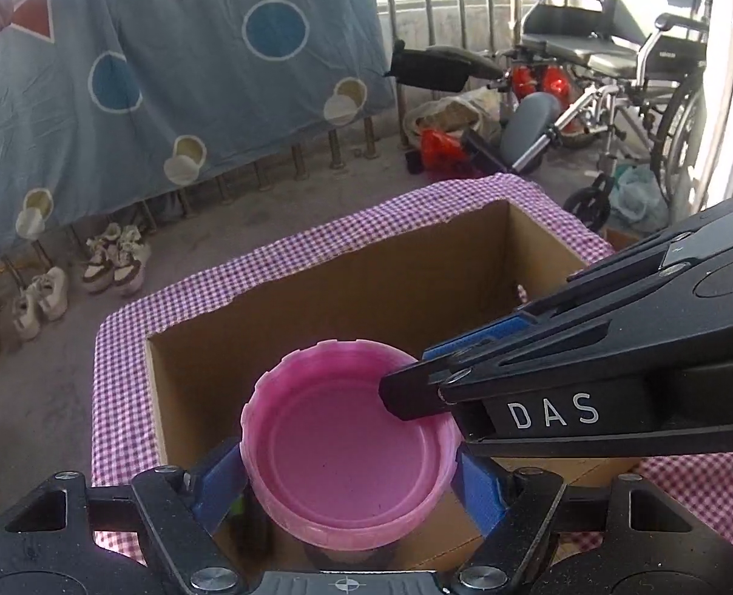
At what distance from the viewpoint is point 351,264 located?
1.054 feet

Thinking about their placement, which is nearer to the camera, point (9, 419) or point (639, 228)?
point (9, 419)

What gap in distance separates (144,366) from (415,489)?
1.201 feet

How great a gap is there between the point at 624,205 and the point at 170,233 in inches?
57.00

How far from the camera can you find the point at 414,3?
136.4 cm

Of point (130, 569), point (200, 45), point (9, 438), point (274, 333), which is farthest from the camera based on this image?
point (200, 45)

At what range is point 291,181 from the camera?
1611 mm

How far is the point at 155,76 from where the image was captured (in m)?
1.150

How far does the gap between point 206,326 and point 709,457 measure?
0.384m

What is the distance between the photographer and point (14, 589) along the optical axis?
0.043 m

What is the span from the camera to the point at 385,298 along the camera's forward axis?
0.351 metres

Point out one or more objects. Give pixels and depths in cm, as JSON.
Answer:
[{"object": "pink round plastic lid", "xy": [348, 457], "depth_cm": 12.8}, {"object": "wheelchair", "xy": [621, 80], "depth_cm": 93.1}, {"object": "open cardboard box", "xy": [336, 298], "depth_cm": 33.3}]

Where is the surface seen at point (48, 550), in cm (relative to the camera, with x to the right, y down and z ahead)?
(-5.3, 4.1, 5.4)

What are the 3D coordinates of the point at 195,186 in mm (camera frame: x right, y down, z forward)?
(-583, -393, 1473)

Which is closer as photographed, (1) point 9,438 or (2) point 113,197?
(1) point 9,438

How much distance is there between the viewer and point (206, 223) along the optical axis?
147.7 centimetres

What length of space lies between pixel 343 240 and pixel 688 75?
115.1 centimetres

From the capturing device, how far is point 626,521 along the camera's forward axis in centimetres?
6.7
